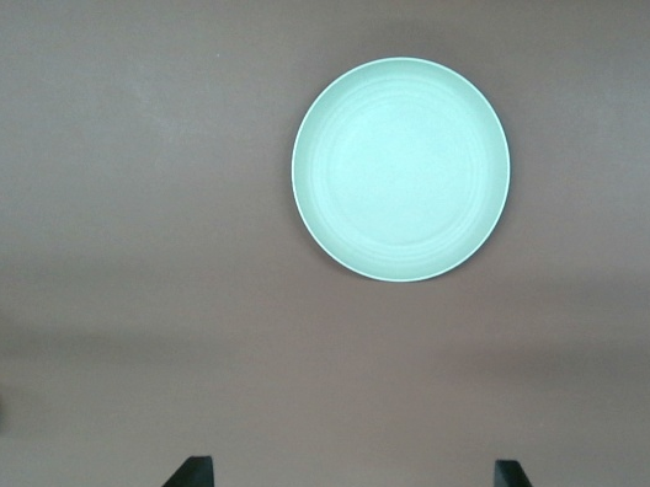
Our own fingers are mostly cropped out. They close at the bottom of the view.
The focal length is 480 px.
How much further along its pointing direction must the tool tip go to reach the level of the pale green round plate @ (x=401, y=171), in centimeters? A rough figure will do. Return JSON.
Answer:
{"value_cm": 36}
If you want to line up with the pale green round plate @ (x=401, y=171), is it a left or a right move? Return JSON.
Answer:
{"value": "right"}
